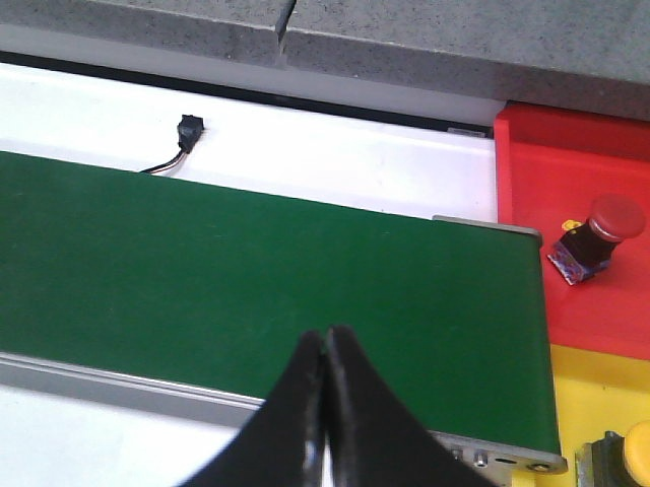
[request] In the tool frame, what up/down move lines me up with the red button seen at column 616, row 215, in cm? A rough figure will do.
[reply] 5 down
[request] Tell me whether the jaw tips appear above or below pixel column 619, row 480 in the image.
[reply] above
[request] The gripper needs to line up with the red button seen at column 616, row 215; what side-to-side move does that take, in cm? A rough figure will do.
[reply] 21 to the right
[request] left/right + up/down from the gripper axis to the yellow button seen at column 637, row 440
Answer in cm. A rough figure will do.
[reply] 17 to the right and 13 down
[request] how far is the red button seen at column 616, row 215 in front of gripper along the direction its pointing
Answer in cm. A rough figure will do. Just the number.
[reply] 25
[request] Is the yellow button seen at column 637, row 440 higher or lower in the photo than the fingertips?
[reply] lower
